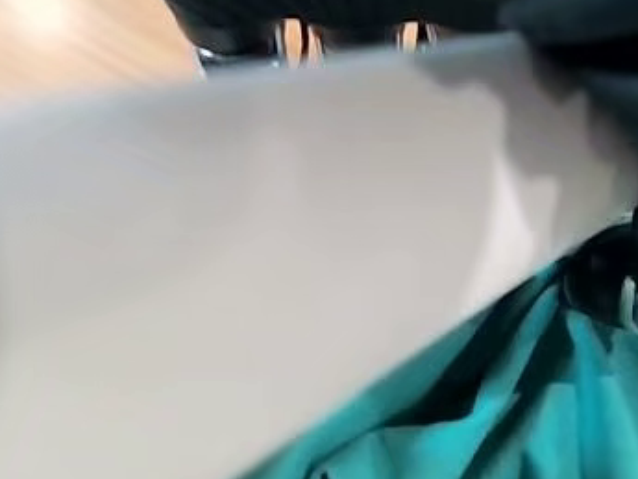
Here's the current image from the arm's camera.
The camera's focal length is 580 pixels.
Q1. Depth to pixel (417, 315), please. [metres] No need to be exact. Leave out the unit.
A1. 0.06

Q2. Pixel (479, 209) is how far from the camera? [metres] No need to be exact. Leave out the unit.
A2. 0.06

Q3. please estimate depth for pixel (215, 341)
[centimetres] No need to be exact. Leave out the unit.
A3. 5

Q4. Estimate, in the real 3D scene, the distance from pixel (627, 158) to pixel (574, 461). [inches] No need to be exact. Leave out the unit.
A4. 3

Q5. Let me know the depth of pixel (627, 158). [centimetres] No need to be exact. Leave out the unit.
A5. 7

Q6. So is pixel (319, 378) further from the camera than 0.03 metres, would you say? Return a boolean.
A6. true

